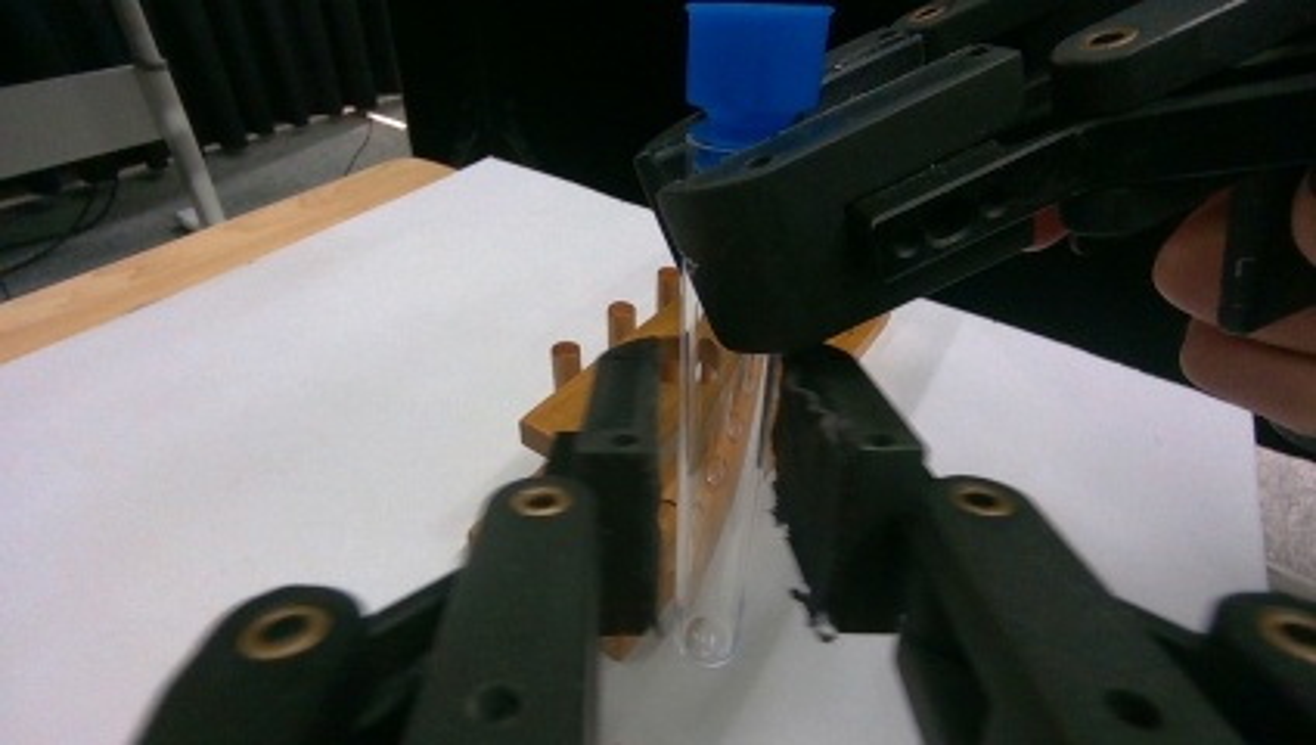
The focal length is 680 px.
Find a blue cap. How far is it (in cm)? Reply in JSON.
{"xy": [755, 60], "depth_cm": 6.5}
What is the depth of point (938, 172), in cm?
6.8
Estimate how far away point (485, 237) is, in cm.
42.2
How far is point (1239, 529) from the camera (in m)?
0.271
